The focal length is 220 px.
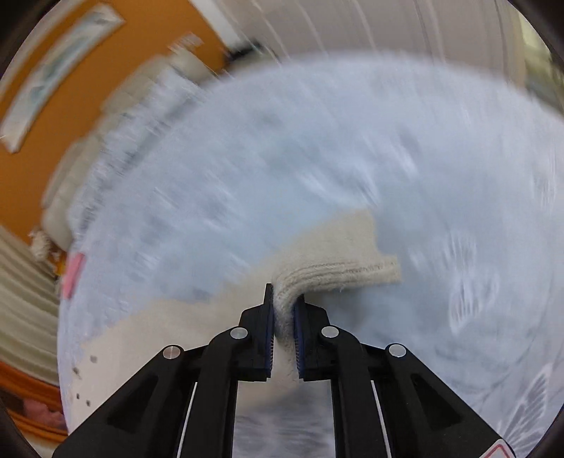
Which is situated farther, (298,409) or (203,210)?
(203,210)

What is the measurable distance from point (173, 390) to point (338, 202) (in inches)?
7.92

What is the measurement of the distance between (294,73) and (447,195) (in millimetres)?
582

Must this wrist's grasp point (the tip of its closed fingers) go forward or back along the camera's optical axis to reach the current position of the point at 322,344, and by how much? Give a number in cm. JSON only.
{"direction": "back", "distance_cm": 5.2}

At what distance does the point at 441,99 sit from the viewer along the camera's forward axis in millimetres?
218

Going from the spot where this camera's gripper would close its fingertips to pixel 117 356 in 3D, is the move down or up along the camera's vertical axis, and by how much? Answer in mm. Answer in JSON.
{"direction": "down", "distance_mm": 160}

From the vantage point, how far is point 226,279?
0.737 ft

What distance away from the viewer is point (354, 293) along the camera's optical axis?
0.522ft

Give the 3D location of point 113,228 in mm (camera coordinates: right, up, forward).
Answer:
(-555, 28, 552)

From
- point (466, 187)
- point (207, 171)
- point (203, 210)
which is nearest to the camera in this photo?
point (466, 187)

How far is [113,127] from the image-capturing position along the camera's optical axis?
103.1 centimetres

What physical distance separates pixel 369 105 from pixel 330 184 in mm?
176

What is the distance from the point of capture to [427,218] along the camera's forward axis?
159 millimetres

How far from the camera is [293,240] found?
21.1 centimetres

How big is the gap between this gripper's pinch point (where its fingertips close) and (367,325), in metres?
0.068

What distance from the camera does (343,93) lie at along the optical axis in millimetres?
326

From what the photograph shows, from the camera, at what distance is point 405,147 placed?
206 millimetres

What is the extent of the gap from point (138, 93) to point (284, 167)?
5.191 feet

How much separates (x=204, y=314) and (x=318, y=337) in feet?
0.561

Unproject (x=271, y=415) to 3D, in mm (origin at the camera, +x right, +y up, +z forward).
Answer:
(-9, -143, 132)

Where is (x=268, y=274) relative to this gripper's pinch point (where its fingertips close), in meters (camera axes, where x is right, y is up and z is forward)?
(-0.016, 0.001, 0.074)

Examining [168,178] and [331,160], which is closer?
[331,160]

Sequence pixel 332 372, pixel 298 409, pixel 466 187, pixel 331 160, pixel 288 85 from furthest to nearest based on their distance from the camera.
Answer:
pixel 288 85, pixel 331 160, pixel 466 187, pixel 298 409, pixel 332 372

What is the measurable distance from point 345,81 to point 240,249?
0.397 metres

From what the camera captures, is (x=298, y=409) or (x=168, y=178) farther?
(x=168, y=178)

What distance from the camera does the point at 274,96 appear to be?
455mm

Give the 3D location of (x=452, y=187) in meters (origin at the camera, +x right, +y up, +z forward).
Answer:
(0.161, 0.047, 0.159)
